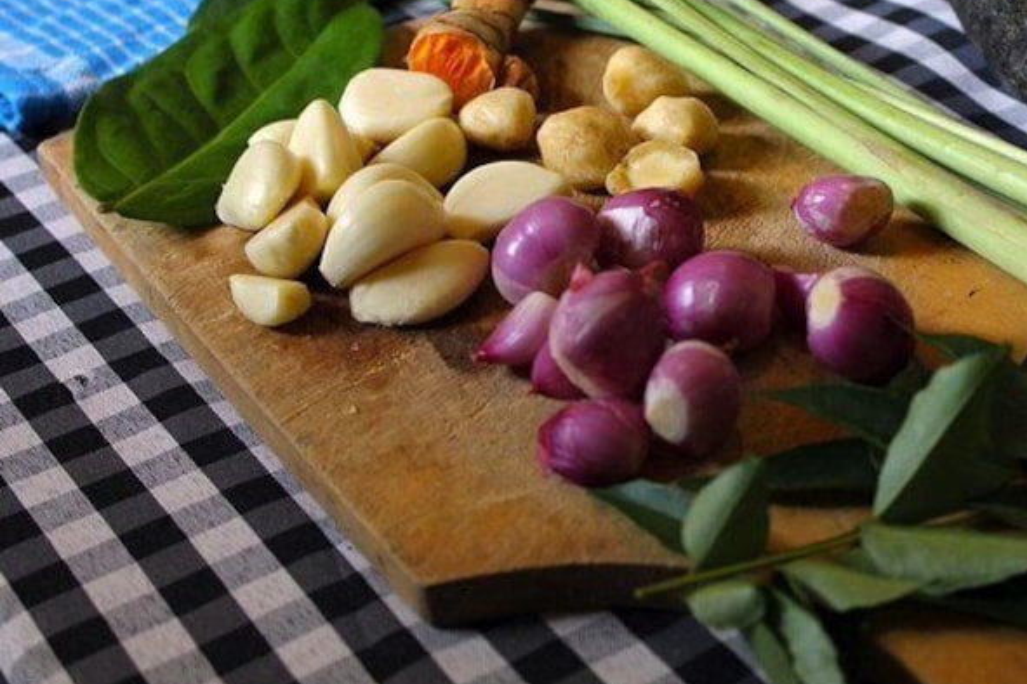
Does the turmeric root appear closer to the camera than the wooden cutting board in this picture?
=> No.
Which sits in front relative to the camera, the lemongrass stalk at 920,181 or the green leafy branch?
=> The green leafy branch.
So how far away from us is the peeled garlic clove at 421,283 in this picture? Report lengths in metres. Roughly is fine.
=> 0.57 meters.
